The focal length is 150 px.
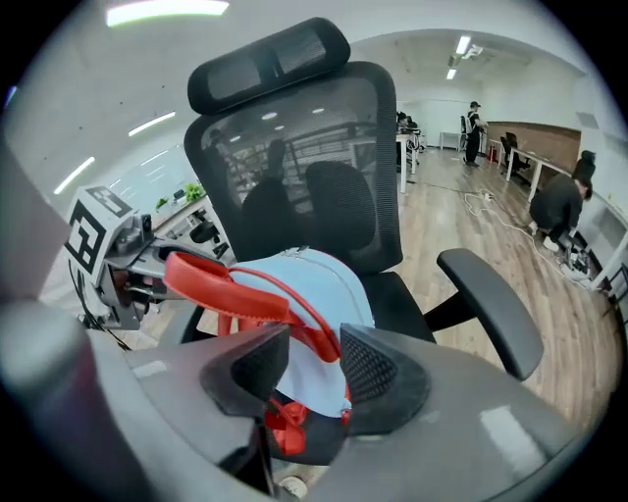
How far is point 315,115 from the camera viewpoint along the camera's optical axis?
242mm

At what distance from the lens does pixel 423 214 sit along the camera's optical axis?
1.340 m

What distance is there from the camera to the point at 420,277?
0.847 metres

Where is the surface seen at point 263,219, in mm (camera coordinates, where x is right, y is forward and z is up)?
(-125, 354, 79)

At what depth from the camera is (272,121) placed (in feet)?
0.830

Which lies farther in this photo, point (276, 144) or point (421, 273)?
point (421, 273)

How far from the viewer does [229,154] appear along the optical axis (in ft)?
0.945

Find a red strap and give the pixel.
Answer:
(220, 288)

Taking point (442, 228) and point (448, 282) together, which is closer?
point (448, 282)

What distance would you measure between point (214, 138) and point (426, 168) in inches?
148.83

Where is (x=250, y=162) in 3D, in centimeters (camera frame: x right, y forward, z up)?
(-14.5, 29.6, 20.4)

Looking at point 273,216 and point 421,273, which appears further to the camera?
point 421,273

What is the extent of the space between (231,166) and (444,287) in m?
1.191

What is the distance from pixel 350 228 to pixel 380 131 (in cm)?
22.4

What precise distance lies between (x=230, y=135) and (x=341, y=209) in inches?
12.57

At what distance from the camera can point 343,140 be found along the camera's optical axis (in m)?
0.261

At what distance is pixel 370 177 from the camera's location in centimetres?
28.6

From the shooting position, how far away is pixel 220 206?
346 millimetres
